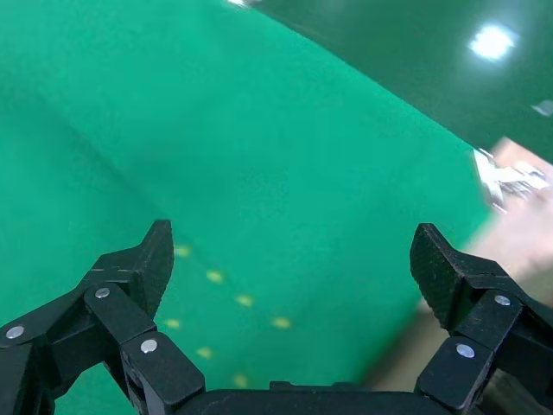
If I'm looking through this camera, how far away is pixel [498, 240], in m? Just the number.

0.421

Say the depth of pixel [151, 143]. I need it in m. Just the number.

0.534

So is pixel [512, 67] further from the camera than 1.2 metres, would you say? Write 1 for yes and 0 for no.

0

